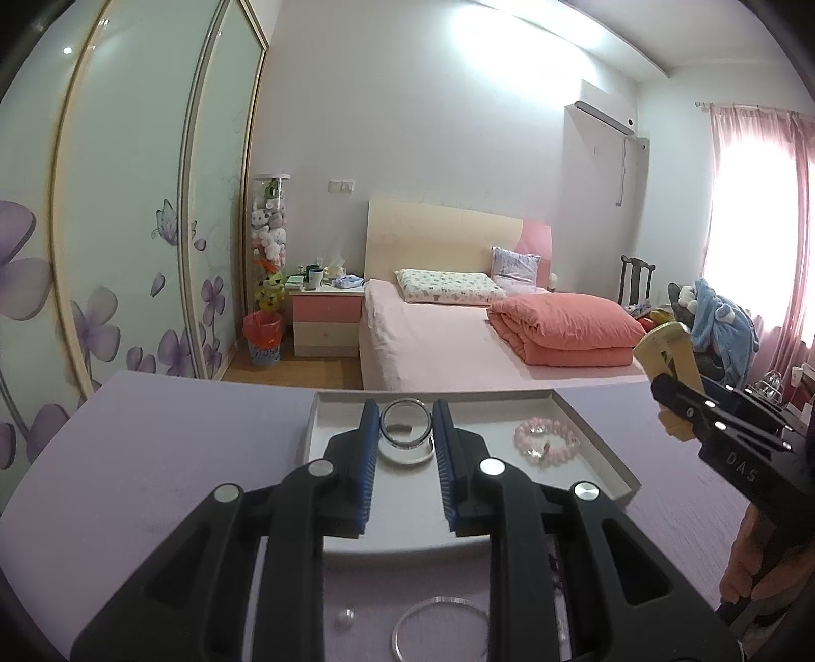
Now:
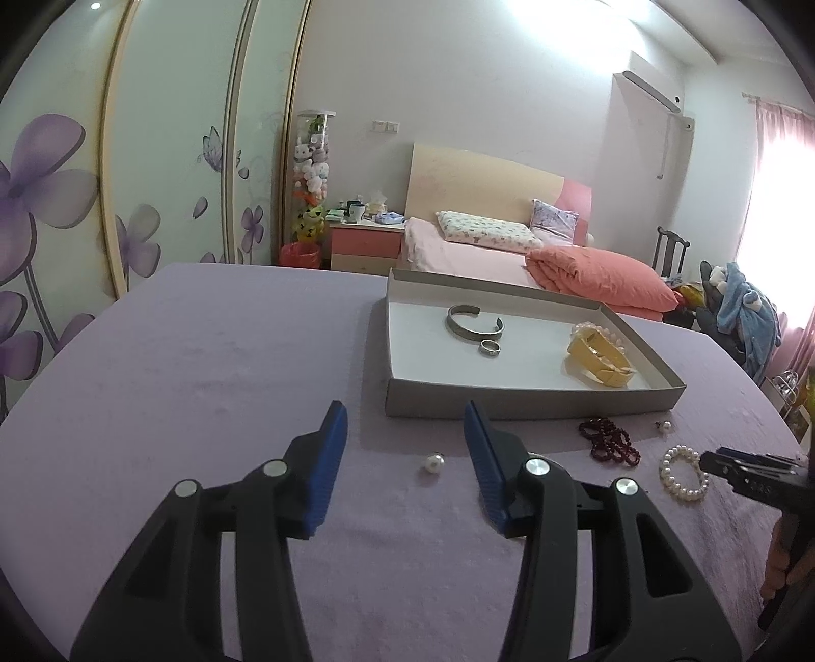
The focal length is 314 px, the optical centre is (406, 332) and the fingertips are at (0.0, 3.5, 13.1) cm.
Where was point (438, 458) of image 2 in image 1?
[349, 613]
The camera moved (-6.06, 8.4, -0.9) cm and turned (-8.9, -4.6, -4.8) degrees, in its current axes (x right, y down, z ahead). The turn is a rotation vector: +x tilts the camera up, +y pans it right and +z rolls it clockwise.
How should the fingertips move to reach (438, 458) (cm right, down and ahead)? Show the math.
Same point in image 1: (349, 613)
Lens distortion: too large to triangulate
Depth by eye ~ 18.5 cm
Right of the camera ~ 2.0 cm
Down from the camera ~ 7.9 cm
Offset = (right, down, depth) - fingertips = (2.0, 7.9, 18.5) - (0.0, 3.5, 13.1) = (2.0, 4.4, 5.4) cm
Is that point where the fingertips would close? no
